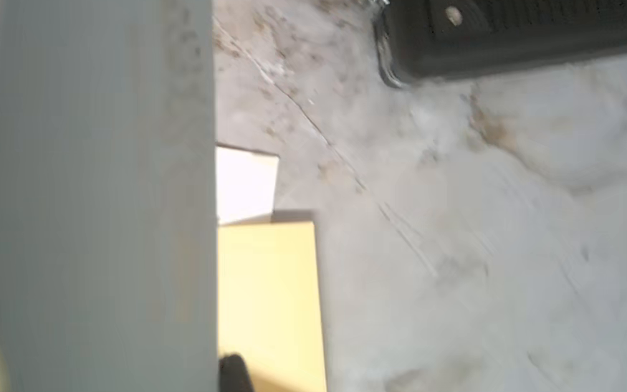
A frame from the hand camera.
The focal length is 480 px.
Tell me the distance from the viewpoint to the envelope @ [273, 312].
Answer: 29.2 centimeters.
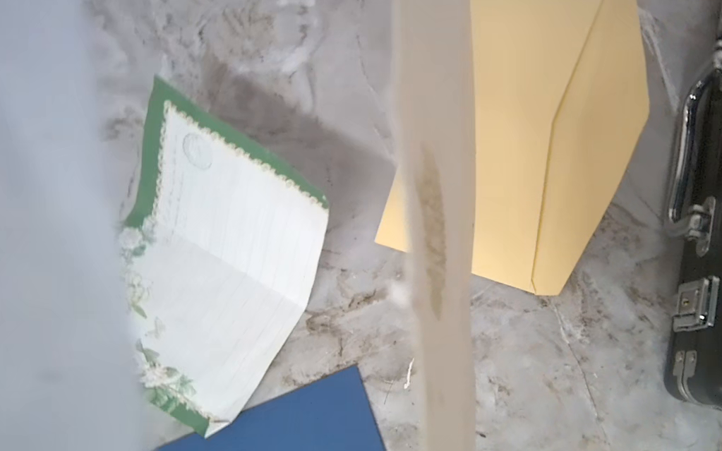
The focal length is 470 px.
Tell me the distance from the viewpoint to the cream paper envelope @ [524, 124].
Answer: 31.8 centimeters.
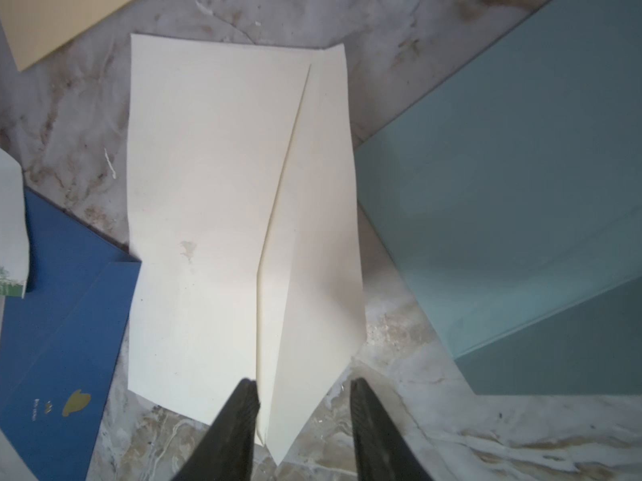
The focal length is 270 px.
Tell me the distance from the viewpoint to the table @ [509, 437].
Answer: 14.6 centimeters.
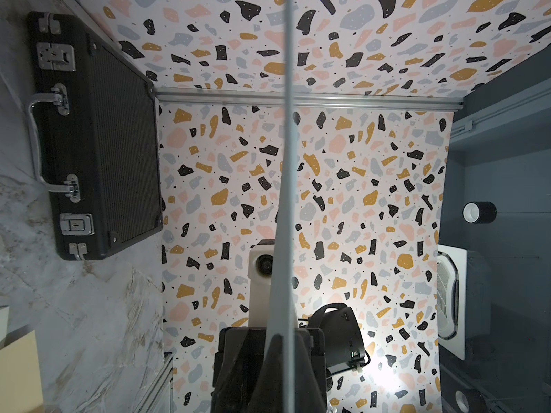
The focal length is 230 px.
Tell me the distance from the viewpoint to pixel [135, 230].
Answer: 41.1 centimeters.
